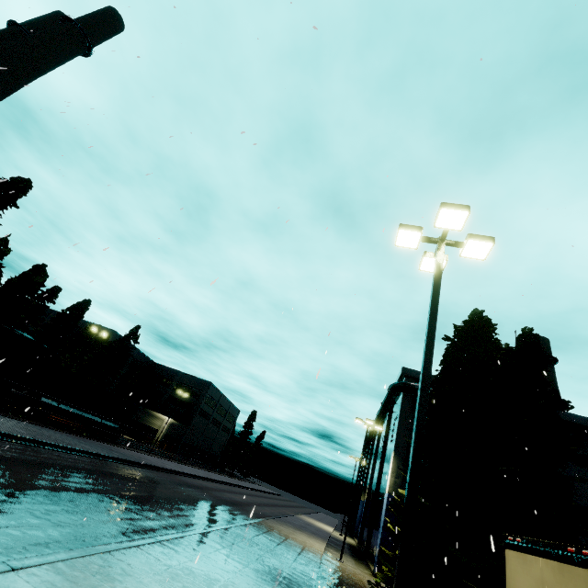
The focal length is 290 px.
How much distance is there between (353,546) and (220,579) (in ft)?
115

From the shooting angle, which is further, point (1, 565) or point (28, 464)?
point (28, 464)

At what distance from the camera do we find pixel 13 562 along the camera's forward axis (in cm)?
540

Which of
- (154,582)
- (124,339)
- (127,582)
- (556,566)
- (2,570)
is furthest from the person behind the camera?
(124,339)

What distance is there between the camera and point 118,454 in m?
25.5

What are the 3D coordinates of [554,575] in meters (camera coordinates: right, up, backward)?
(3.31, -3.58, -3.74)

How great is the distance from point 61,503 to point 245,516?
1777 centimetres

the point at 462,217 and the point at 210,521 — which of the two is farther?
the point at 210,521

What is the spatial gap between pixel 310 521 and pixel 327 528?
108 inches

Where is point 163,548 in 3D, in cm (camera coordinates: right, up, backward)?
(-405, -789, -910)

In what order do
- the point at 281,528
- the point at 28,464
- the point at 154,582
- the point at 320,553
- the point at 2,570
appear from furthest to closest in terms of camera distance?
1. the point at 281,528
2. the point at 320,553
3. the point at 28,464
4. the point at 154,582
5. the point at 2,570

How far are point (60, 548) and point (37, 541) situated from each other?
0.55 m

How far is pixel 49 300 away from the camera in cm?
5584

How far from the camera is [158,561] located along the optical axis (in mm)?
8078

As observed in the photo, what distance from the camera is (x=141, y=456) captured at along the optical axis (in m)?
31.5

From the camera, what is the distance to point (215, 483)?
1540 inches

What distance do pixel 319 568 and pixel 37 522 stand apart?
14.4m

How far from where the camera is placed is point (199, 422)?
2571 inches

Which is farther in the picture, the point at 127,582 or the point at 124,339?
the point at 124,339

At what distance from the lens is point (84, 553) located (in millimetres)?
6781

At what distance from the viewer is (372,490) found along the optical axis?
128ft

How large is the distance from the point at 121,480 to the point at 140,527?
8359 millimetres

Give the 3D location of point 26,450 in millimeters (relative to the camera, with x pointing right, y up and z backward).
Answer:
(-13564, -7934, -14891)
